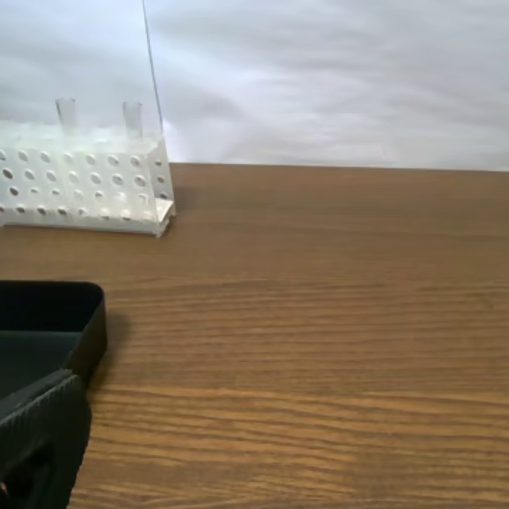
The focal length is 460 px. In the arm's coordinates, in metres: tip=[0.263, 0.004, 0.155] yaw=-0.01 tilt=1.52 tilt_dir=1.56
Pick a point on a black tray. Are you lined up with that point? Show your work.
Black tray: at (21, 327)
Spot straight below the gripper: below the image
Gap right in the image ≈ -0.218 m
Gap up in the image ≈ 0.194 m
Image right, in the arm's axes = (cos(yaw), sin(yaw)) = (cos(-0.01), sin(-0.01)) = (1.000, -0.010)
Image up, in the arm's axes = (-sin(yaw), cos(yaw)) = (0.010, 1.000)
Move = gap right · image right + gap up · image up = -0.218 · (1.000, -0.010) + 0.194 · (0.010, 1.000) = (-0.216, 0.196) m
Goal = tip + move = (0.263, 0.004) + (-0.216, 0.196) = (0.047, 0.200) m
Length of the move = √((-0.216)² + 0.196²) = 0.292 m
Lined up (within 0.02 m)? 0.292 ≥ 0.02, so no
